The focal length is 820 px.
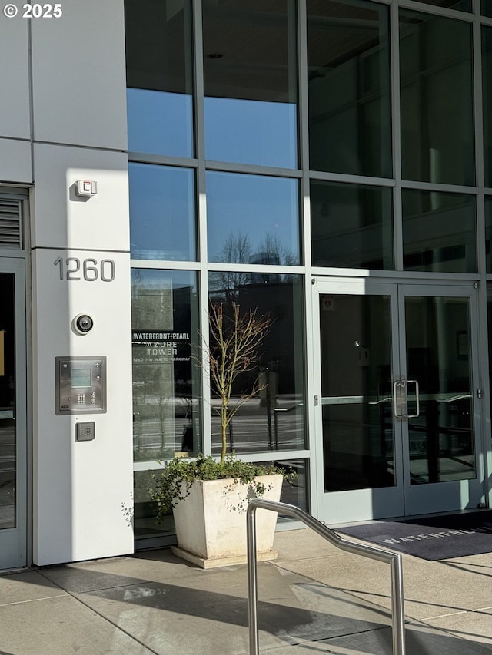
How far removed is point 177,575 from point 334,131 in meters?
4.16

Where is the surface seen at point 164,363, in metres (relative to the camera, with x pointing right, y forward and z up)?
(-0.65, 6.60, -0.29)

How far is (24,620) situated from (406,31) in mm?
6264

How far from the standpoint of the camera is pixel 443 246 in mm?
7949

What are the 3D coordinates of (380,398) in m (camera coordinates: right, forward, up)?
(1.23, 7.54, -0.65)

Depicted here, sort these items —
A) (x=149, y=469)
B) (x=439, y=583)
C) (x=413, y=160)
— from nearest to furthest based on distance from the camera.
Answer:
(x=439, y=583) → (x=149, y=469) → (x=413, y=160)

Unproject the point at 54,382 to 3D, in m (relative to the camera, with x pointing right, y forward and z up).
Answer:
(-1.37, 5.91, -0.39)

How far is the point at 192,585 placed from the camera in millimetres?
5320

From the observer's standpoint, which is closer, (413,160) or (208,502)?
(208,502)

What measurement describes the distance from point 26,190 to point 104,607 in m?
3.00

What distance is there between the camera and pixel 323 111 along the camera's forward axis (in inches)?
294

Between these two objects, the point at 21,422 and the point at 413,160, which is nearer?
the point at 21,422

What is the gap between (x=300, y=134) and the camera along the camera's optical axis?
731cm

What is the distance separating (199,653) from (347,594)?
4.28 feet

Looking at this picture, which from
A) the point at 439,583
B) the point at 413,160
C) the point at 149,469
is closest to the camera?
the point at 439,583

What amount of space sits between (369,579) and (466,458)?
284 cm

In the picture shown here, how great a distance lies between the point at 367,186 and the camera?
767cm

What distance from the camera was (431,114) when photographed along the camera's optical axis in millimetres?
8047

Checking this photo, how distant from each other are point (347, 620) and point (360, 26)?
551 cm

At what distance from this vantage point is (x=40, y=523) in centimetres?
582

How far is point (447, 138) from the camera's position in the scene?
8.12 meters

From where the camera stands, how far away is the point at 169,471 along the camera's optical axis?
618 cm
